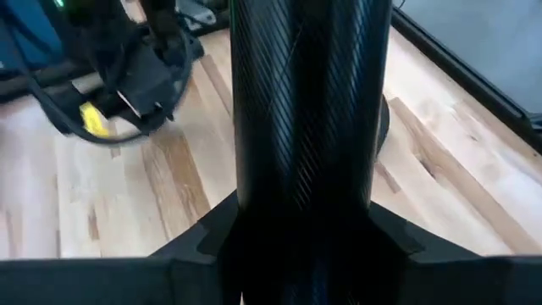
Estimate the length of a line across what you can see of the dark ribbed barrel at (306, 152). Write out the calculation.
Actual size ≈ 3.7 cm
Edge pixels: (236, 152), (374, 152)
Size in pixels = 374 - 236 = 138 px
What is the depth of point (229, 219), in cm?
7.5
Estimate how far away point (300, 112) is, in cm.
6.3
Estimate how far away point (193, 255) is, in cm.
5.6
